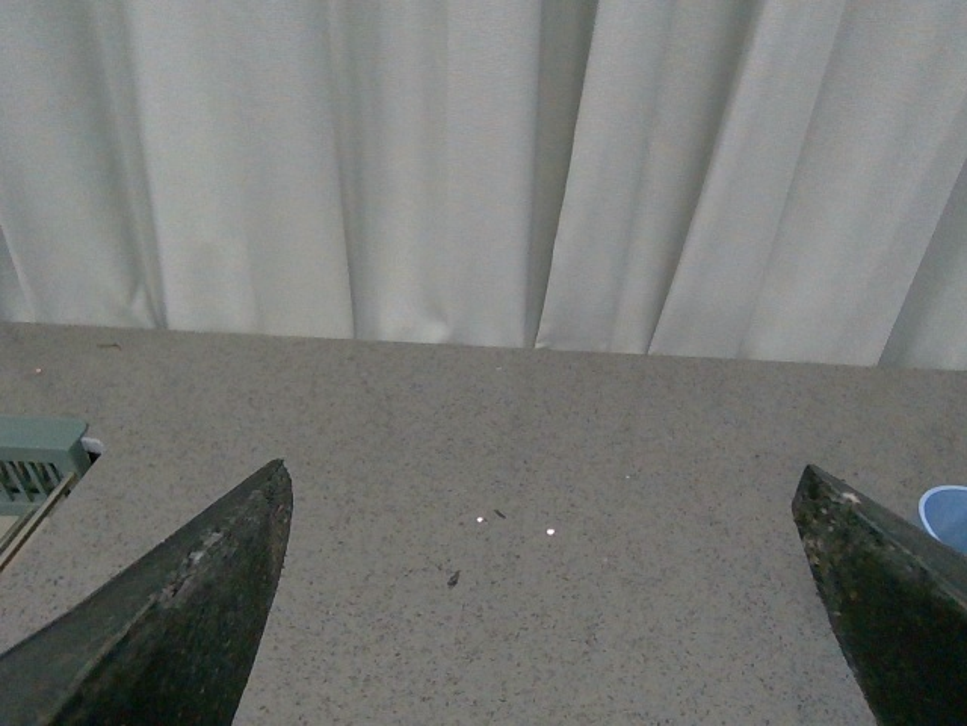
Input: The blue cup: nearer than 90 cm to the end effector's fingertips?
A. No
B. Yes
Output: B
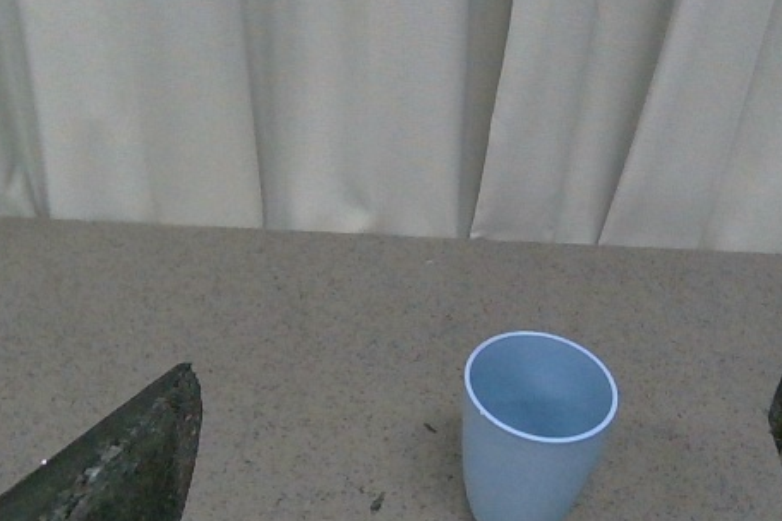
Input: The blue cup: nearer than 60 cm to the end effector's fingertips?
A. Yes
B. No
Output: A
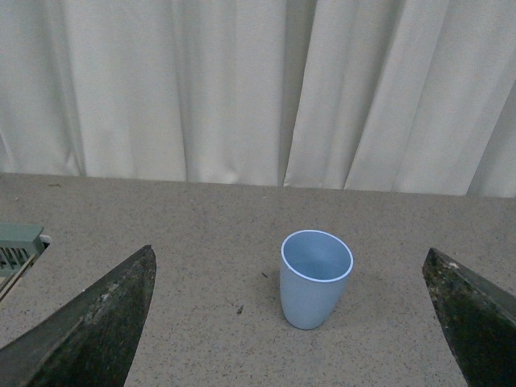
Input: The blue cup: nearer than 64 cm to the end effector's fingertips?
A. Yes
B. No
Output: A
